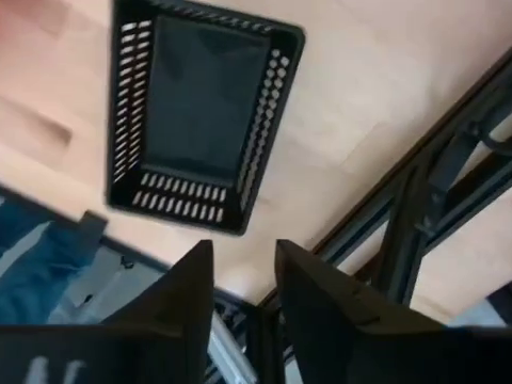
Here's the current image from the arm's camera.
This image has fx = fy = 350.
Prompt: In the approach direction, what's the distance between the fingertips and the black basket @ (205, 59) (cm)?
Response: Around 17.1 cm to go.

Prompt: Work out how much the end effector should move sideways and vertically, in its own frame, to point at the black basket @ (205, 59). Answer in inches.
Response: To line the gripper up with the black basket @ (205, 59) in its own frame, it should move 0.6 in to the left and 2.3 in up.

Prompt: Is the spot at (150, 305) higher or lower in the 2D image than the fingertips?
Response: In the 2D image, the spot at (150, 305) appears lower than the fingertips.

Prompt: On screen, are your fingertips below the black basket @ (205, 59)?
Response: Yes.

